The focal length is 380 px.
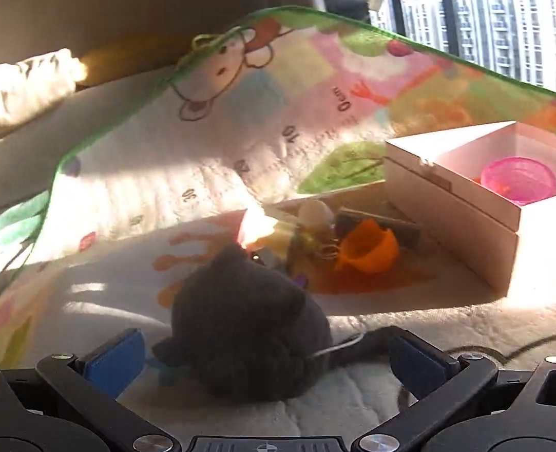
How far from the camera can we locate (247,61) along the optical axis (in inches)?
26.31

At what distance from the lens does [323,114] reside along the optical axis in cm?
61.7

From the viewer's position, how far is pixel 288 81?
640mm

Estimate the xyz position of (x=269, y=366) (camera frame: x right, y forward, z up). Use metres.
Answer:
(-0.004, 0.176, -0.067)

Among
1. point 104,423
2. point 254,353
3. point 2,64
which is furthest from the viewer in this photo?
point 2,64

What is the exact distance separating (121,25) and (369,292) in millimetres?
1335

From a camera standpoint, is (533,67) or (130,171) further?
(533,67)

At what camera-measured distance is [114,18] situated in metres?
1.154

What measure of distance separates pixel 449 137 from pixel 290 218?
0.205 meters

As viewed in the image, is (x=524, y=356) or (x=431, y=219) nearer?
(x=524, y=356)

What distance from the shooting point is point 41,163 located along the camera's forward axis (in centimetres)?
104.4

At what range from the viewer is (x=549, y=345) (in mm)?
188

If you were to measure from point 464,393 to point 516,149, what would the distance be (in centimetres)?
44.0

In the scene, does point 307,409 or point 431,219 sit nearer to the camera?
point 307,409

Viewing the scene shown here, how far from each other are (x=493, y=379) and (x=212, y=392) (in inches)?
6.33

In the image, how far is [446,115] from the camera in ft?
1.855

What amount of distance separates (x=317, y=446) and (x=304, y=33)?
2.343 ft

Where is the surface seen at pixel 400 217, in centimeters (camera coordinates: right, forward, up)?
(12.1, 36.8, 0.9)

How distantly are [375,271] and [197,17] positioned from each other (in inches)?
50.10

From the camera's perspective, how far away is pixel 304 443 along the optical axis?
5.9 centimetres

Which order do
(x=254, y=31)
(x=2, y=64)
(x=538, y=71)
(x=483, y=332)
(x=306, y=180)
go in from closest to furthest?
(x=483, y=332) < (x=306, y=180) < (x=254, y=31) < (x=2, y=64) < (x=538, y=71)

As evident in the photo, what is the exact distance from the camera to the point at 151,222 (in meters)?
0.603

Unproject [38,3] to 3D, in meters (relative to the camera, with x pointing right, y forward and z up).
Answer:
(-0.883, 1.055, 0.845)
